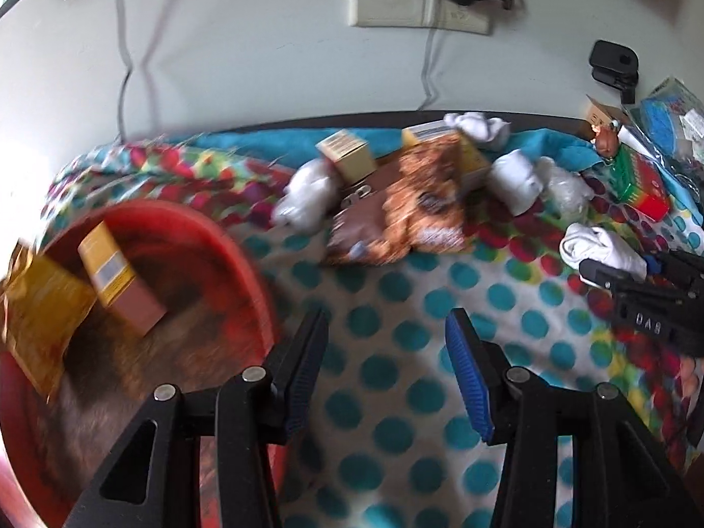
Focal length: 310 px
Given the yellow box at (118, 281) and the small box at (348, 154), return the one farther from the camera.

the small box

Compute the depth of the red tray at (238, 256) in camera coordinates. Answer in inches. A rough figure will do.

8 in

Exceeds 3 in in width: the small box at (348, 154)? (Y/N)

N

